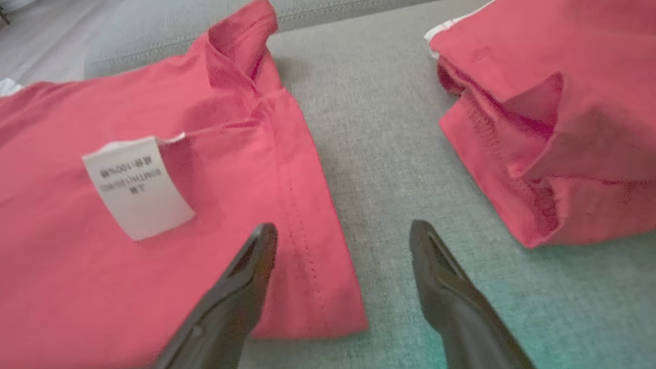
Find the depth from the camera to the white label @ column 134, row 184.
11.5 centimeters
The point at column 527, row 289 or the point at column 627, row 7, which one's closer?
The point at column 527, row 289
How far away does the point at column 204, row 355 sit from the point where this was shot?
6.4 centimeters
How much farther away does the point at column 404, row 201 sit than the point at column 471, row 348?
6.9 centimeters
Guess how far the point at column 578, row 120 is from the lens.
8.8 centimeters
